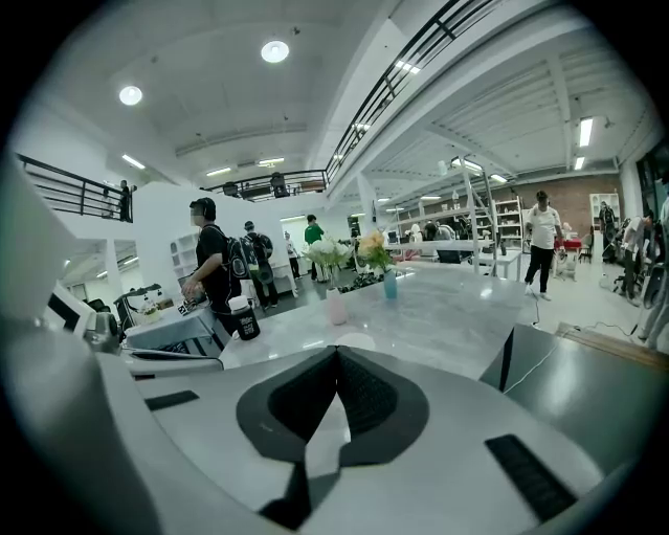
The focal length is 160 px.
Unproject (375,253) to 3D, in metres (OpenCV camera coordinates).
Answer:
(0.162, -0.054, 0.614)

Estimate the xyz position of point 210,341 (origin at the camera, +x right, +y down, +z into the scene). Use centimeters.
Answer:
(-86.1, 51.3, 87.7)

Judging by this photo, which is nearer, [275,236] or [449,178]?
[449,178]

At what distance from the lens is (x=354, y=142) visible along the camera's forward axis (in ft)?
10.455

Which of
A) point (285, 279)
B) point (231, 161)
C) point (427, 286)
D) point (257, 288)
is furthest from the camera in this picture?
point (231, 161)

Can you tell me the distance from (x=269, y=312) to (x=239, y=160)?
16.467ft

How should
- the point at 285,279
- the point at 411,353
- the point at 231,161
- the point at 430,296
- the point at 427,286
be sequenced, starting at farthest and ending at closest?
the point at 231,161 → the point at 285,279 → the point at 427,286 → the point at 430,296 → the point at 411,353

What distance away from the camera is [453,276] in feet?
2.317

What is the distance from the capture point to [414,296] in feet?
1.990

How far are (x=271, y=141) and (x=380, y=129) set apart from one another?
4.125 metres

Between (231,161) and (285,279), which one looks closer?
(285,279)

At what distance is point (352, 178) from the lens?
134.46 inches

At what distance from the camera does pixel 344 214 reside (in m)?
5.677

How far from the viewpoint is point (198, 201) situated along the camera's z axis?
1019 mm

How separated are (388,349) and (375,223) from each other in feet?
10.041

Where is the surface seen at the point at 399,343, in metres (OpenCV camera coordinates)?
(0.164, 0.194, 0.360)

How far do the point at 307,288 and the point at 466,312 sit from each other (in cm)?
367.6

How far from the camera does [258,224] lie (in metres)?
3.278

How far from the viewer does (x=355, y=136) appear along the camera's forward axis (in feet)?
9.770

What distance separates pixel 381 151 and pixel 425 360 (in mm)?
2960

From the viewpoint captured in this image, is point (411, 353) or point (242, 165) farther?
point (242, 165)

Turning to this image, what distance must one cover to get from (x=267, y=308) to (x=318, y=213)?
3.647m

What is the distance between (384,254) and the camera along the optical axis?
61.7cm
